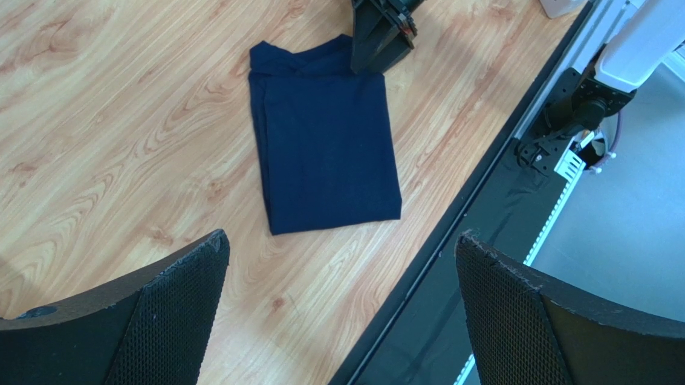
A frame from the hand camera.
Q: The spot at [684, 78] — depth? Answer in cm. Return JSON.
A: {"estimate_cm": 72.5}
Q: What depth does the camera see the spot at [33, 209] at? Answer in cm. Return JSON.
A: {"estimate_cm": 46.7}
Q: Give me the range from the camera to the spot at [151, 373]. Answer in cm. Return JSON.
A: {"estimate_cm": 9.0}
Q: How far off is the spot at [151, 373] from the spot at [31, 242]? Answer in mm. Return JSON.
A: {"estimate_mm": 494}
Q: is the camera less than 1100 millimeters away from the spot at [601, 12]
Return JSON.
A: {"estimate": true}
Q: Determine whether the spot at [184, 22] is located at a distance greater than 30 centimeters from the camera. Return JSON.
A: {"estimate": true}
